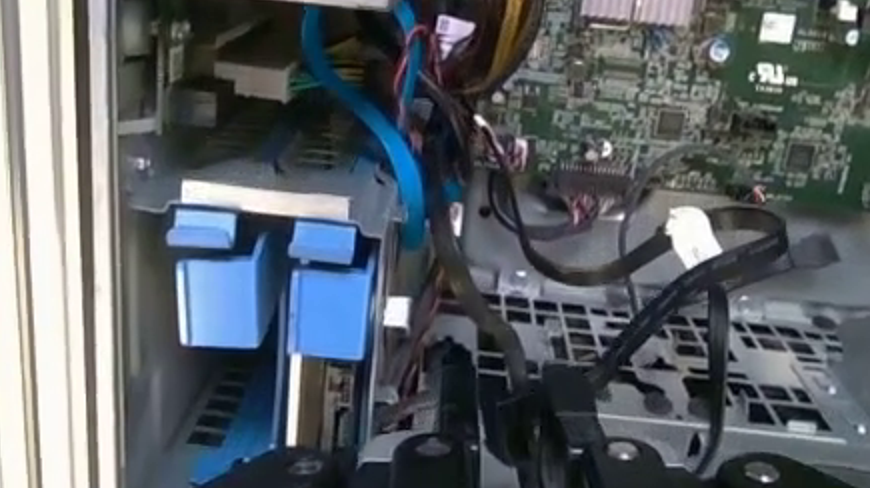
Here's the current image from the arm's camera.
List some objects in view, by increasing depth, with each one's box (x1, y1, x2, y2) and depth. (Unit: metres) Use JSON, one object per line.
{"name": "black cable", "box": [488, 140, 790, 300], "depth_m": 0.205}
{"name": "white plastic part", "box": [666, 206, 722, 270], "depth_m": 0.241}
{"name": "black cable", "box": [426, 184, 530, 394], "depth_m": 0.242}
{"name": "blue cable", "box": [300, 0, 426, 248], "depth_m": 0.247}
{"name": "black cable", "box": [694, 286, 730, 476], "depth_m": 0.294}
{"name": "black cable", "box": [486, 168, 598, 242], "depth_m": 0.346}

